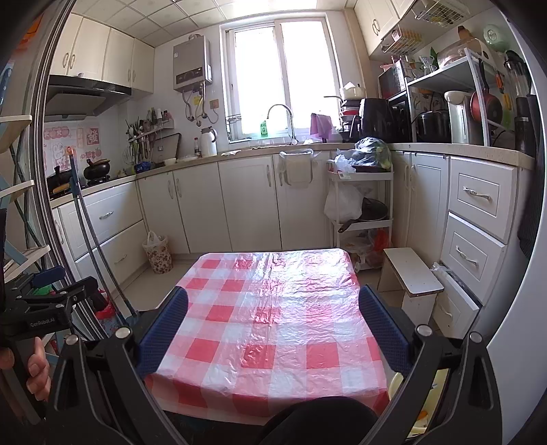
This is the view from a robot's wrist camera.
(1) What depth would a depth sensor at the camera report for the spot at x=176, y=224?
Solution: approx. 1510 mm
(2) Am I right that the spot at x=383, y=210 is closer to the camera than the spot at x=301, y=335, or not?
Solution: nope
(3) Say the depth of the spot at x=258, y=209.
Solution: approx. 1413 mm
